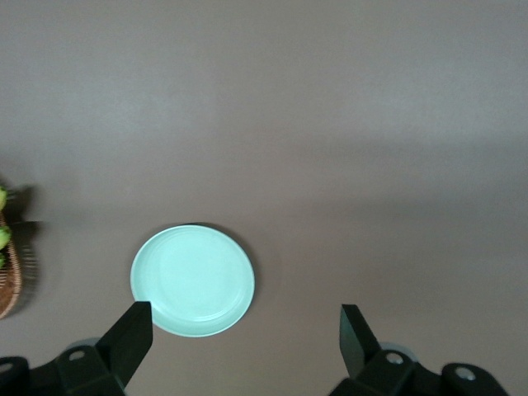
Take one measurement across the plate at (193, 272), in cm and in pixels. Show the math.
Physical size: about 19.9 cm
Edge pixels: (156, 233), (229, 326)
Size in the image = sqrt((229 - 156)^2 + (326 - 233)^2) = 118 px
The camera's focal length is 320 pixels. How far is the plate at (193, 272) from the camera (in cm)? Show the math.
Depth = focal length * physical size / size in the image = 320 * 19.9 / 118 = 54.0 cm
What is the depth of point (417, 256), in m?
0.547
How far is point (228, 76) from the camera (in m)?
0.471
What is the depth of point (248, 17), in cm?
45.3
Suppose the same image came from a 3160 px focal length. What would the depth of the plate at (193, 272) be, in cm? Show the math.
Depth = focal length * physical size / size in the image = 3160 * 19.9 / 118 = 532.9 cm
